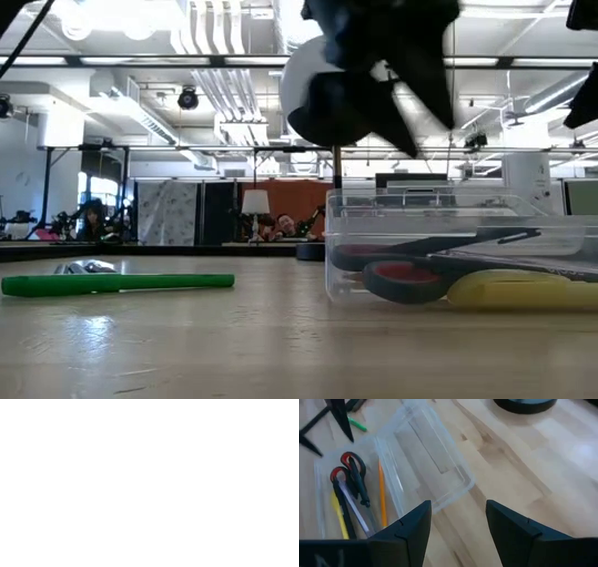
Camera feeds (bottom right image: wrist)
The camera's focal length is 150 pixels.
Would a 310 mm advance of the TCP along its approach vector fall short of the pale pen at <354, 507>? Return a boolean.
False

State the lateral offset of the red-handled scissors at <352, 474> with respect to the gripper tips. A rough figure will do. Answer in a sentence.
Measured sideways from the fingers, the position of the red-handled scissors at <352, 474> is 192 mm to the left.

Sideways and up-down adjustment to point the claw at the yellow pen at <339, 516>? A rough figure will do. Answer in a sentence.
The in-plane displacement between the gripper axis and the yellow pen at <339, 516> amounts to 205 mm to the left and 94 mm down.

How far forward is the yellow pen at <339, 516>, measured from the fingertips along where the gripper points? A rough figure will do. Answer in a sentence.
Moving straight along its axis, the tool tip reaches the level of the yellow pen at <339, 516> after 134 mm.

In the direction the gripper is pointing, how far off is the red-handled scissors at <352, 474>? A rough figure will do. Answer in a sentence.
The forward offset of the red-handled scissors at <352, 474> from the gripper's fingertips along the tool axis is 175 mm.

